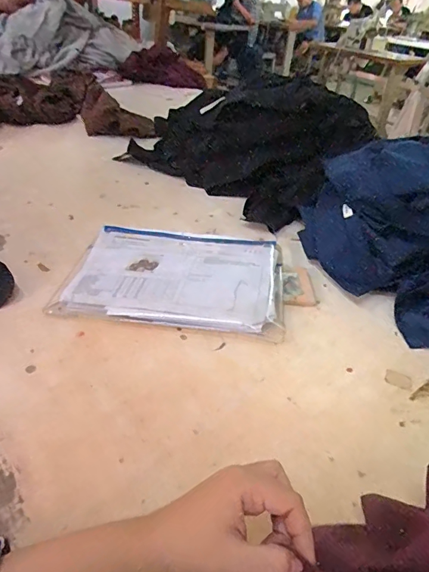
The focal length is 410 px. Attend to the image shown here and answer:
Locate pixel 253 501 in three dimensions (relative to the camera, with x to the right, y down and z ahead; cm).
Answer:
(2.6, 14.1, 27.0)

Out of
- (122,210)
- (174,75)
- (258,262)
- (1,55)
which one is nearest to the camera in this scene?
(258,262)

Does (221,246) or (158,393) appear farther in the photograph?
(221,246)

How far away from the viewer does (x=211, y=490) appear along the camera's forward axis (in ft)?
0.920

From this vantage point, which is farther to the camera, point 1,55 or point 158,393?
point 1,55

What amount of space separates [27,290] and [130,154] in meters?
0.558

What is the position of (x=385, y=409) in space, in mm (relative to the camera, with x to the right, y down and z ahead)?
(201, 144, 482)

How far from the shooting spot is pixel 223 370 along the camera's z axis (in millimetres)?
508

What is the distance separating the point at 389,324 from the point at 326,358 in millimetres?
138

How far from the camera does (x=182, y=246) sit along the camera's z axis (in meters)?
0.704

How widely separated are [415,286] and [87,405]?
0.493m

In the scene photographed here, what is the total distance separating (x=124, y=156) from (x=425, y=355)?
82.5 centimetres

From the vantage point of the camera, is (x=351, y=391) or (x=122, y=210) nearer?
(x=351, y=391)

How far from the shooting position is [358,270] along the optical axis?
67.7cm

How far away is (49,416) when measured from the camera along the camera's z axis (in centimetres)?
43.7

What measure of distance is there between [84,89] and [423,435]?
51.67 inches

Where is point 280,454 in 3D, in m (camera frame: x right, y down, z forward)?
(0.068, 0.173, 0.424)

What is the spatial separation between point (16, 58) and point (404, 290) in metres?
1.723

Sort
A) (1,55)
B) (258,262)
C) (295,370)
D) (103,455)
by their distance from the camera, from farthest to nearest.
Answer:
(1,55)
(258,262)
(295,370)
(103,455)

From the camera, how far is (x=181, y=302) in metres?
0.587

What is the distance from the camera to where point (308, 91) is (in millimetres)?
956

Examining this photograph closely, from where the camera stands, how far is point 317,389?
1.621 ft

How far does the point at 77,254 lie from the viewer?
2.279 ft
